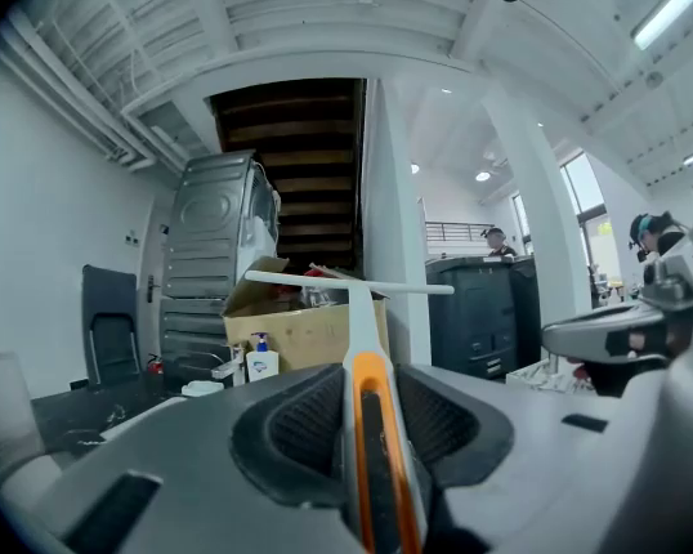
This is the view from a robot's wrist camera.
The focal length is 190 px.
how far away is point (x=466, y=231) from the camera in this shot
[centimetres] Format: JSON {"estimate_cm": 521.9}
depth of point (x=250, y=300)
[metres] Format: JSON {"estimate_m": 0.826}
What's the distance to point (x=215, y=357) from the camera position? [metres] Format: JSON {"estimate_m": 0.822}
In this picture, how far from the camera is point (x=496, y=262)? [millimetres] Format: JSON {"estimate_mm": 891}
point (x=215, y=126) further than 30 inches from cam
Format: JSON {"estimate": true}
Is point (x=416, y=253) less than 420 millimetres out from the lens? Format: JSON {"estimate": false}
